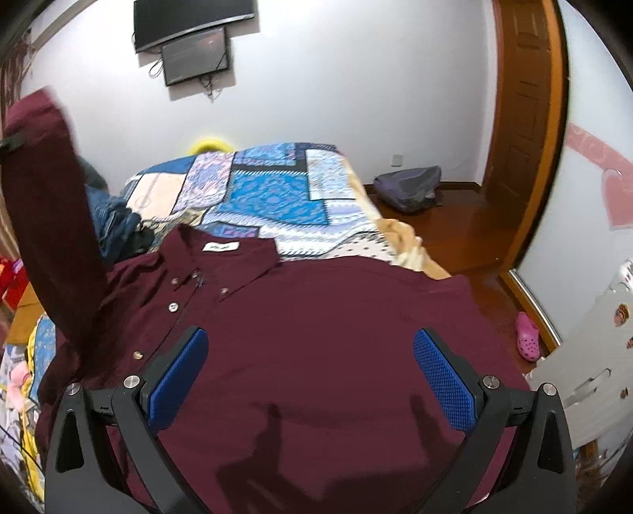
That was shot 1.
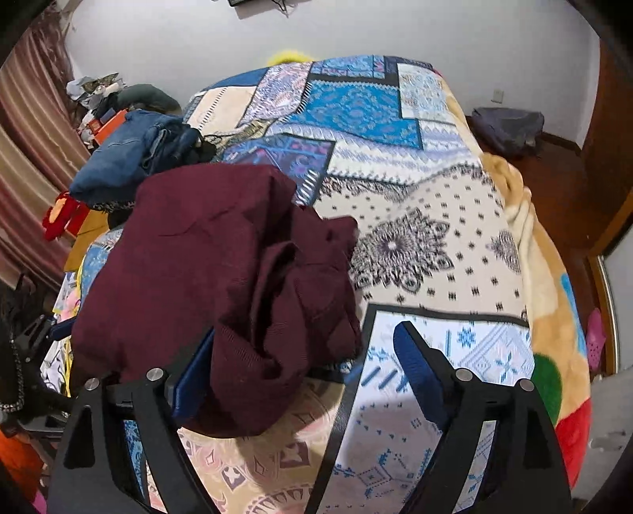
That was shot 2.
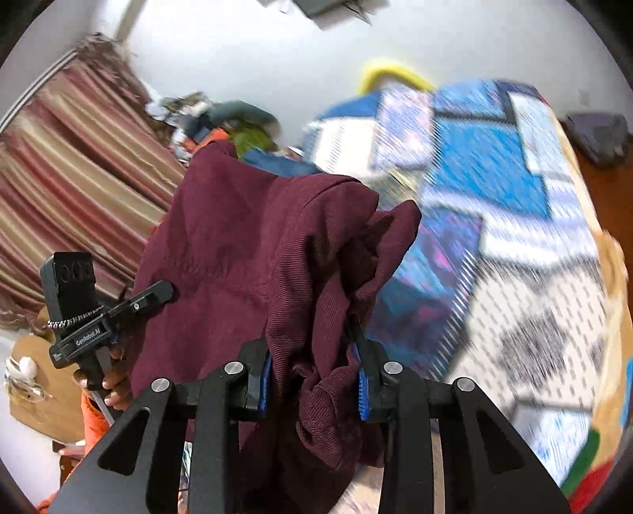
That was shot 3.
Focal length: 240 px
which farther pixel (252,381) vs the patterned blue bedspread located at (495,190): patterned blue bedspread located at (495,190)
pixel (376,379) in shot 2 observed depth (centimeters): 12.4
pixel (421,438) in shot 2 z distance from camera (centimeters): 9.5
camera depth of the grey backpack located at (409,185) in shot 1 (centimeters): 137.1
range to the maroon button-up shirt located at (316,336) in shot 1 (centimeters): 23.6
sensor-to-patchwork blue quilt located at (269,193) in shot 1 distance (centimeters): 63.2
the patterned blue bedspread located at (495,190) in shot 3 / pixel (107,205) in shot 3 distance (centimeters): 203.1
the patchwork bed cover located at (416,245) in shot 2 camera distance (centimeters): 19.0
